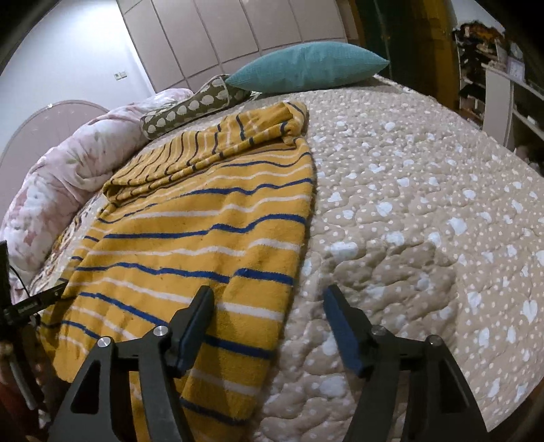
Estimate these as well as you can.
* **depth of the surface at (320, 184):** 0.18 metres
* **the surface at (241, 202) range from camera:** 0.17 metres
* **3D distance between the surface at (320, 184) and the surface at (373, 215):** 0.06 metres
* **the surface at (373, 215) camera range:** 0.14 metres
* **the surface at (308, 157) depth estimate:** 0.19 metres
